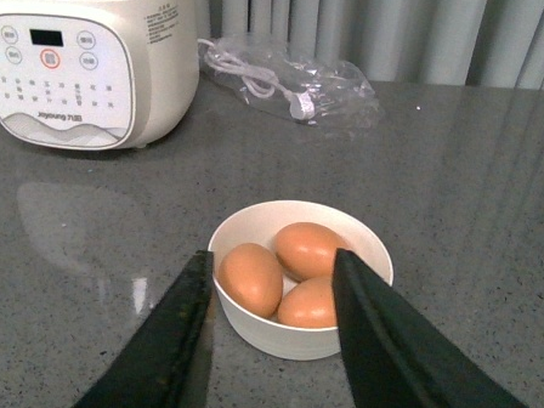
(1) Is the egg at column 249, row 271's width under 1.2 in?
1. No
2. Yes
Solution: 1
